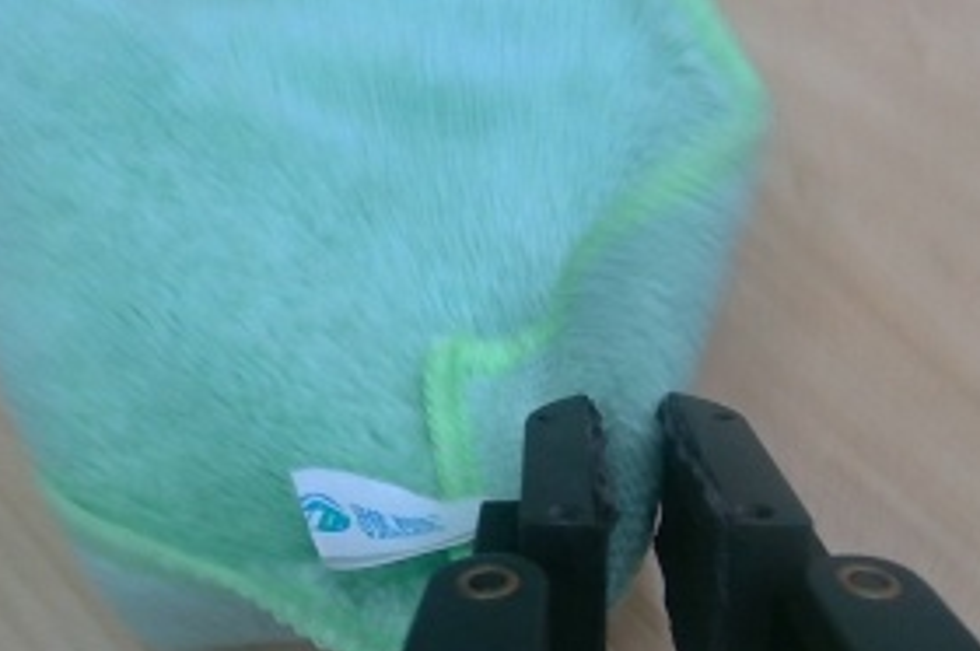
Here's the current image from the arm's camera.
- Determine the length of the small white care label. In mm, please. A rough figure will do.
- Approximately 23mm.
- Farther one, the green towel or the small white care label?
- It's the green towel.
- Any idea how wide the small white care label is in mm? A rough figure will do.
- Best guess: 13mm.
